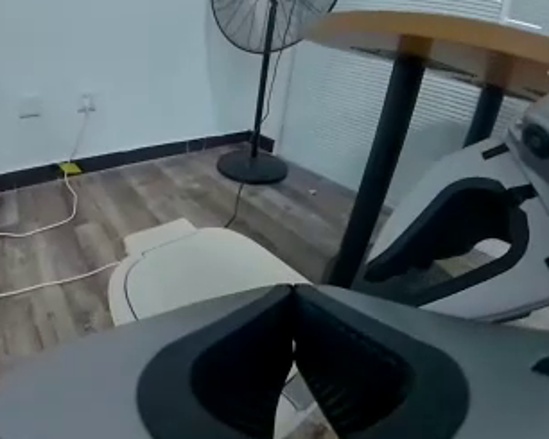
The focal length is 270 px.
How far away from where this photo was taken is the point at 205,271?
1.146ft

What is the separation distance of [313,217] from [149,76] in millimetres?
1085

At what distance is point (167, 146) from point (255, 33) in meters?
0.805

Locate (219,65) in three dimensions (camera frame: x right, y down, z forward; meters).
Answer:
(-0.342, -0.904, 1.428)

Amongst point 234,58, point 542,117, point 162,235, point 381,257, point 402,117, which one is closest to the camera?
point 542,117

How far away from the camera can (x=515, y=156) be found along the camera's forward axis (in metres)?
0.109

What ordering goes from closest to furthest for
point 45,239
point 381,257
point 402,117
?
point 381,257 < point 402,117 < point 45,239

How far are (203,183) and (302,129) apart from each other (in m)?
0.708

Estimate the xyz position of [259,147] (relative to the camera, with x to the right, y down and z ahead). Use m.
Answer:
(-0.113, -0.508, 1.885)

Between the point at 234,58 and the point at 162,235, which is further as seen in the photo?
the point at 234,58

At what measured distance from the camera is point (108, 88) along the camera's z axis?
1088 mm

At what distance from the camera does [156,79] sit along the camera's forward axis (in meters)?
1.228

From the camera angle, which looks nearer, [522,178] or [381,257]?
[522,178]

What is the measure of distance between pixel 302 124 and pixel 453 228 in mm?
1569

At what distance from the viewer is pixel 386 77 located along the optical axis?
3.838 feet

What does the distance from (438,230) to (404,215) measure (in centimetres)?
2.4

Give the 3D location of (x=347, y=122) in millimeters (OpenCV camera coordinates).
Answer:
(407, -533, 1406)

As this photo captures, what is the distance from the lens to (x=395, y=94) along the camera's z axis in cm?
51.0

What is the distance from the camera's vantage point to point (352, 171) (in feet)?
4.914

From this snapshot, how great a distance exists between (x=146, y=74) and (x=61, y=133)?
50.0 cm

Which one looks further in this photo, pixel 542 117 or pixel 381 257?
pixel 381 257

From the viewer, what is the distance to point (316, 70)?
4.605 feet

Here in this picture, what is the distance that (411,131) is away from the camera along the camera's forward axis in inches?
46.78
